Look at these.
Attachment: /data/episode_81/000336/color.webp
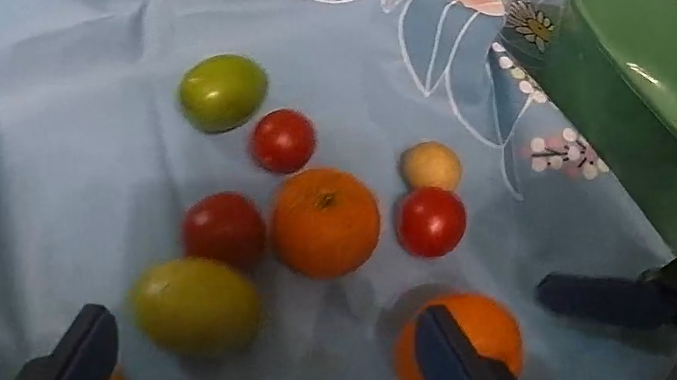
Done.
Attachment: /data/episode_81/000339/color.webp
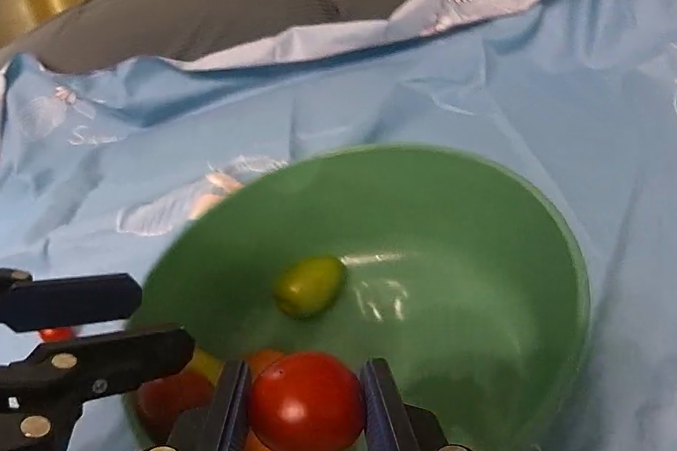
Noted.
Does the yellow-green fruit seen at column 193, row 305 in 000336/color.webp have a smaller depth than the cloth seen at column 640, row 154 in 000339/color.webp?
yes
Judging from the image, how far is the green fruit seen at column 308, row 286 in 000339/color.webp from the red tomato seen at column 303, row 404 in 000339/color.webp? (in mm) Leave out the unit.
161
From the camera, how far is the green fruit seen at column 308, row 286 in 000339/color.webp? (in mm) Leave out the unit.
261
